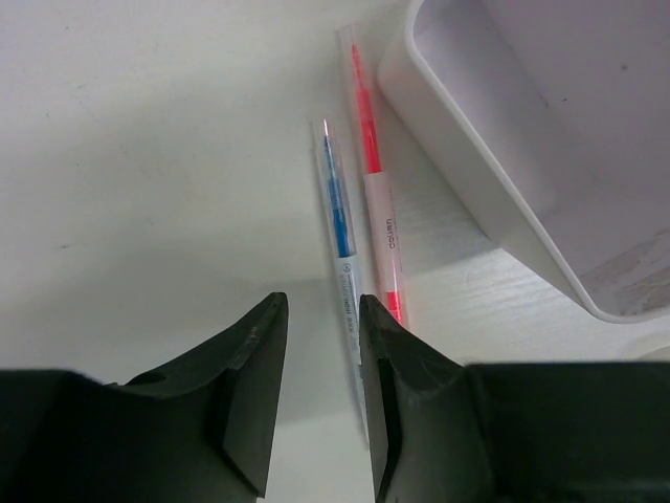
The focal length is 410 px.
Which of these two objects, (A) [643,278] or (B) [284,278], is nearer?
(A) [643,278]

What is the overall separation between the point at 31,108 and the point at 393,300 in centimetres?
15.9

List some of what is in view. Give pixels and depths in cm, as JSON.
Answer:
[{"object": "red pen", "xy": [369, 157], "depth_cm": 15.7}, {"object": "blue pen", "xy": [340, 204], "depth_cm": 16.3}]

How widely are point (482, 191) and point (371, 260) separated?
0.197ft

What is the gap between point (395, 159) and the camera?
0.159m

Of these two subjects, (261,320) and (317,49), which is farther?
(317,49)

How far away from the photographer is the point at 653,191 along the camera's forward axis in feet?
0.427

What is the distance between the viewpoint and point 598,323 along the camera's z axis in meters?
0.181

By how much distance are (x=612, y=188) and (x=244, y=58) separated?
143 millimetres

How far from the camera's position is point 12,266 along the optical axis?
6.65 inches

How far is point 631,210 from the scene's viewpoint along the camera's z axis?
0.431 feet

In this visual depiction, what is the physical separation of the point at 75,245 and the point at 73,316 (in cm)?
3.3

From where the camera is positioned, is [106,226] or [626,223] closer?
[626,223]

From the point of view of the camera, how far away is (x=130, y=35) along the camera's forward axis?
14.6cm

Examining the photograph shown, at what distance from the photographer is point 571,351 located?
0.605 feet

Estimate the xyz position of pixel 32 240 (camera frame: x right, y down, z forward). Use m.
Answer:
(-0.125, -0.007, 0.166)

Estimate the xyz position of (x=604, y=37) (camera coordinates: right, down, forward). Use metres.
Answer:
(0.070, -0.058, 0.106)

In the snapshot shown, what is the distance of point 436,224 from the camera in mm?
167
